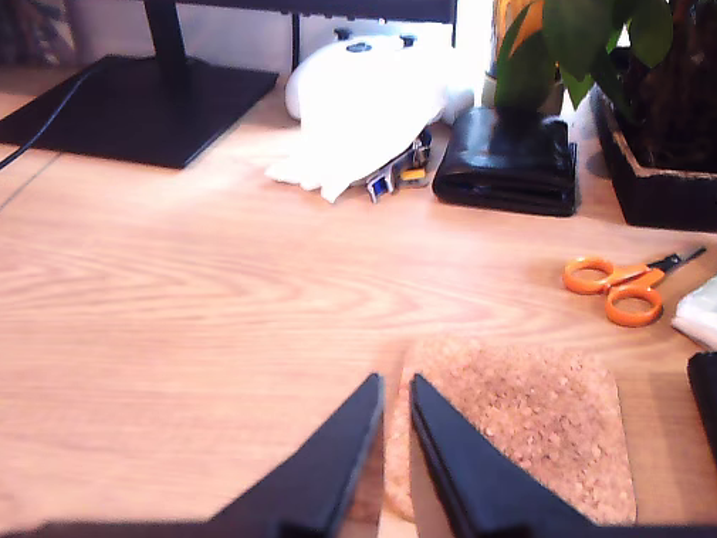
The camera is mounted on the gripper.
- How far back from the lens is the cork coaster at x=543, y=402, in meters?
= 0.297
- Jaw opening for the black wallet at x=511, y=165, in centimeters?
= 8.6
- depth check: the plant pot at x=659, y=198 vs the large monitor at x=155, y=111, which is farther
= large monitor
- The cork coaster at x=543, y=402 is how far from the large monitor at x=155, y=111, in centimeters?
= 40.9
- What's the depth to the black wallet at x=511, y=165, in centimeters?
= 43.1
